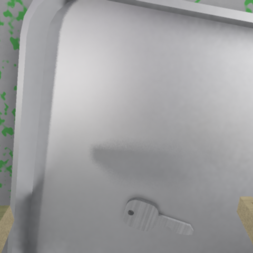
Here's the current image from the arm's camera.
Give me the range from the camera to the tray at (x=173, y=126). Answer in centimetres. 14.6
Report the depth difference of the surface at (x=129, y=243) with respect to the surface at (x=174, y=53). Answer in centimetres. 4.1
Estimate the camera's range to the surface at (x=4, y=124). Answer in centimetres. 16.7
